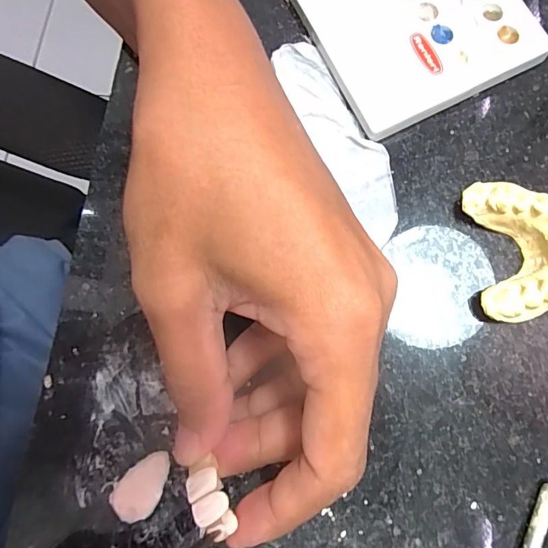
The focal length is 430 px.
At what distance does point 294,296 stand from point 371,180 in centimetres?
9.0

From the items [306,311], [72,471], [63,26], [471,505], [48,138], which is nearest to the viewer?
[306,311]

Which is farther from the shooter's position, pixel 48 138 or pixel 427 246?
pixel 48 138

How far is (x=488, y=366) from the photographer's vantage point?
0.162m

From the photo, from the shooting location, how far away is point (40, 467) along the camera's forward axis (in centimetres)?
30.6

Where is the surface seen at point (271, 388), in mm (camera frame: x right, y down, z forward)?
(1, 41, 165)

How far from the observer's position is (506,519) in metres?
0.155

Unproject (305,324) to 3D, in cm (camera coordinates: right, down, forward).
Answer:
(0.9, 1.2, 11.3)

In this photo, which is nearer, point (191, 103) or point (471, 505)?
point (191, 103)

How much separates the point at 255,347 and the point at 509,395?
101 mm

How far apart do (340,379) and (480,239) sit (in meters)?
0.098

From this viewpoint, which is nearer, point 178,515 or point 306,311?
point 306,311

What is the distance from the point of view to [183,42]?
122 mm

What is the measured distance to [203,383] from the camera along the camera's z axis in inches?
5.47

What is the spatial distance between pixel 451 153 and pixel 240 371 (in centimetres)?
12.7

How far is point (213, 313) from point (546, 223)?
0.126 meters

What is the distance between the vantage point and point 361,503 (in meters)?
0.165

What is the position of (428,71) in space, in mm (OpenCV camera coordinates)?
(68, -90, 173)

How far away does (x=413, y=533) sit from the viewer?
6.30 inches

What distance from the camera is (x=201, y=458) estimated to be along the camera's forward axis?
146 mm

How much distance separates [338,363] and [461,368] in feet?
0.258

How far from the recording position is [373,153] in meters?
0.180

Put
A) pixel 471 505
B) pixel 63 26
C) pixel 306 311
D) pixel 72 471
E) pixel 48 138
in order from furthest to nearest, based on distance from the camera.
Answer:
pixel 63 26
pixel 48 138
pixel 72 471
pixel 471 505
pixel 306 311
